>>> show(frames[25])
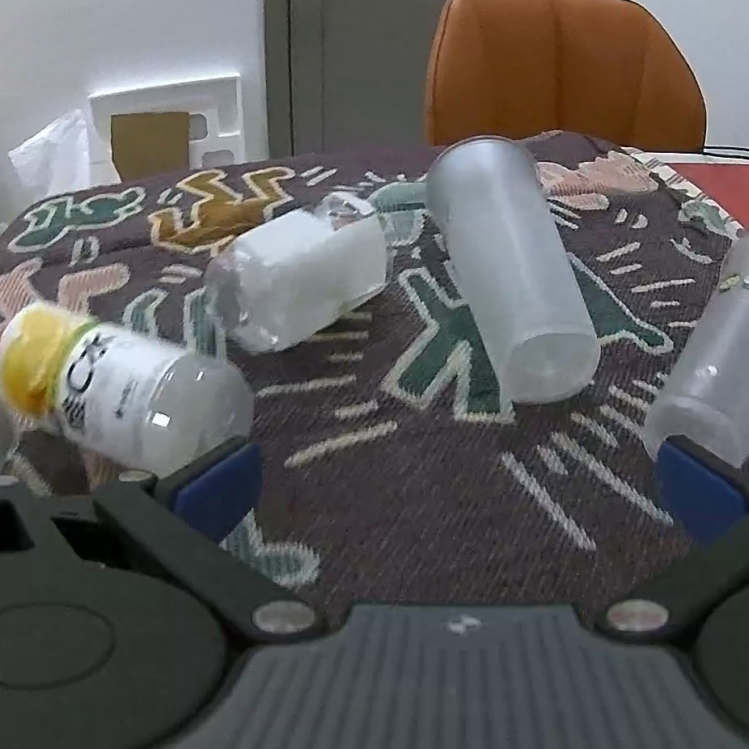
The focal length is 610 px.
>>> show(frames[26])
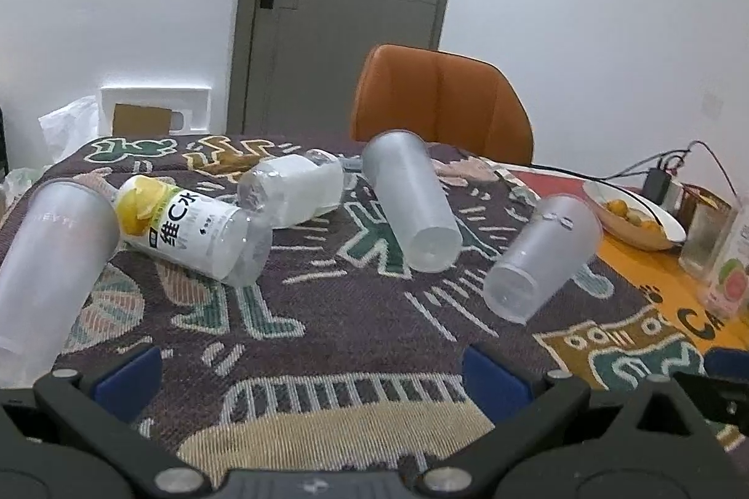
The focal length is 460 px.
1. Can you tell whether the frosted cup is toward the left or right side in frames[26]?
left
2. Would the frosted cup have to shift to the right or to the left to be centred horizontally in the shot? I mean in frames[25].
left
